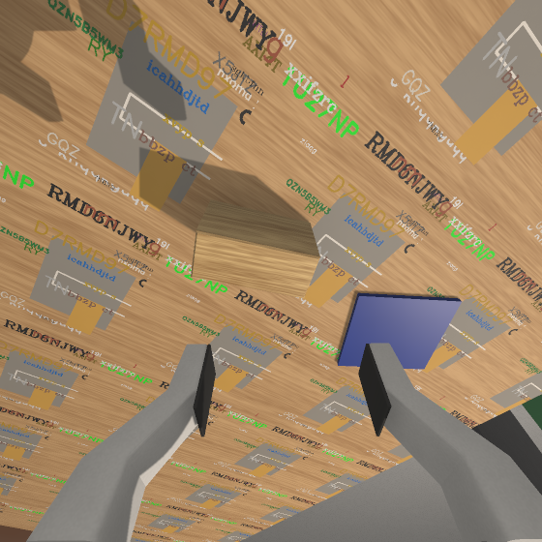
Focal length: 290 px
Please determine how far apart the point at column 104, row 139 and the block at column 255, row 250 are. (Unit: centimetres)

13.2 centimetres

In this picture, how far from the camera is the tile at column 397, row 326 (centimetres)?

29.6 centimetres

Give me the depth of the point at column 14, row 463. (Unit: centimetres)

45.9 centimetres

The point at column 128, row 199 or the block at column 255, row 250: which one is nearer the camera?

the block at column 255, row 250

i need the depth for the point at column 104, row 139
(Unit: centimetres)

20.3 centimetres

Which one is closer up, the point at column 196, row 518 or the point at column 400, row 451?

the point at column 400, row 451

